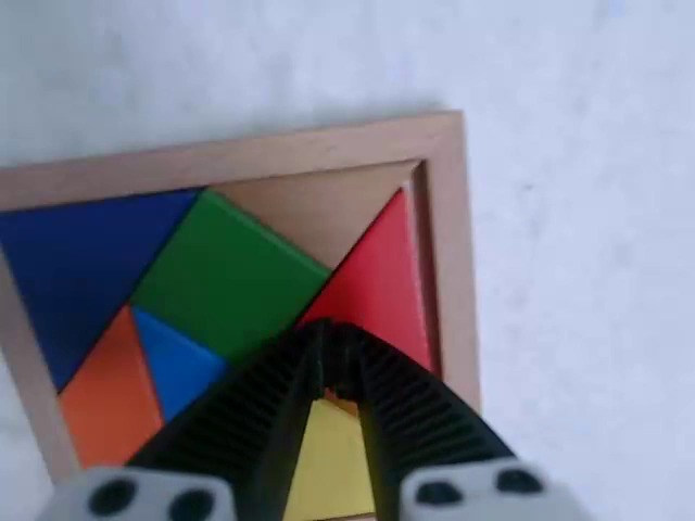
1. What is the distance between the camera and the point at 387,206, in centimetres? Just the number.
11.5
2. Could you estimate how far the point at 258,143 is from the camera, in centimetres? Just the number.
10.7
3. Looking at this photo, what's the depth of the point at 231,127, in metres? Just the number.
0.116
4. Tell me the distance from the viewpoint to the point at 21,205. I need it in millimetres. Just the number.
110
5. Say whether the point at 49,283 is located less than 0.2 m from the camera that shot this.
yes
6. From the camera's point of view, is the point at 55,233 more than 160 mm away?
no
